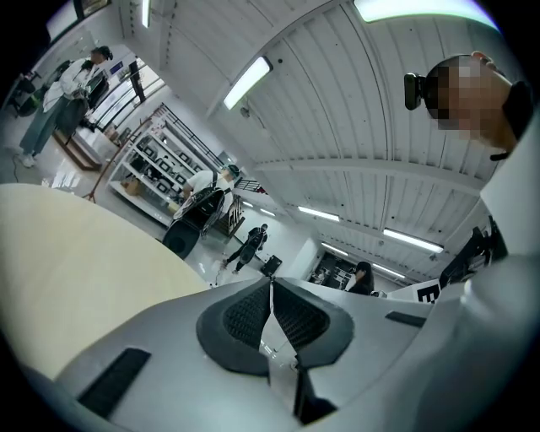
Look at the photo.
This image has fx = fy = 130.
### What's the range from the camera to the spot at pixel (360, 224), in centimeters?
291.9 cm

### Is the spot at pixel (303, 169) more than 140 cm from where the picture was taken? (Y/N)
Y

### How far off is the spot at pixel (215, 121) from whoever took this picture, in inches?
103.1 in

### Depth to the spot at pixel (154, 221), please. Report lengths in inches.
84.7 in

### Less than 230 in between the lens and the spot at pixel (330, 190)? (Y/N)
Y

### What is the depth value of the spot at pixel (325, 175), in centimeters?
235.9 cm

